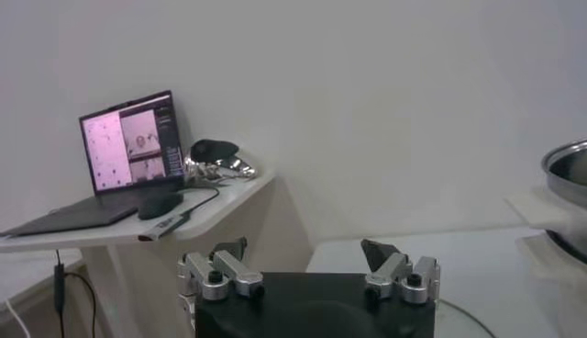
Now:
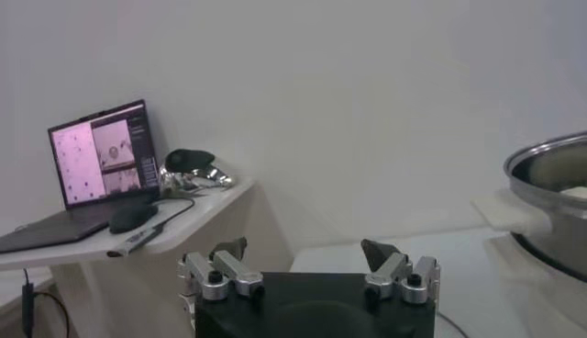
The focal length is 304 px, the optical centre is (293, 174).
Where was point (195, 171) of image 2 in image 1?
[219, 161]
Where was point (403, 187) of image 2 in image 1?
[427, 183]
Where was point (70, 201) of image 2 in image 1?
[98, 187]
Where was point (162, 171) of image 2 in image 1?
[187, 160]
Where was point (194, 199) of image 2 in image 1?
[219, 189]
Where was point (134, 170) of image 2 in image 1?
[160, 159]
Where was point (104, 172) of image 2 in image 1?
[131, 160]
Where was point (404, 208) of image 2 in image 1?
[428, 205]
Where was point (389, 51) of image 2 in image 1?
[418, 44]
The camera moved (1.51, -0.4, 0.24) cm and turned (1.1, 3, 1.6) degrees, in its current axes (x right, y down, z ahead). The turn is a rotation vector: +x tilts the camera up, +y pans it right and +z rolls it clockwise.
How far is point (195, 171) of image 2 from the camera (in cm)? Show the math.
In image 1: (219, 161)
Lens distortion: small
Without the rotation = (219, 161) rotated by (-1.1, -3, -1.6) degrees = (202, 169)
Parallax in x = 202 - 195 = 7 px, too small to triangulate
Estimated depth ≈ 70.6 cm
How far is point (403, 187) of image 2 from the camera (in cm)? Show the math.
In image 1: (427, 183)
Lens distortion: small
Without the rotation = (427, 183) rotated by (-1.1, -3, -1.6) degrees = (409, 185)
Parallax in x = 409 - 403 = 6 px, too small to triangulate
Estimated depth ≈ 68.5 cm
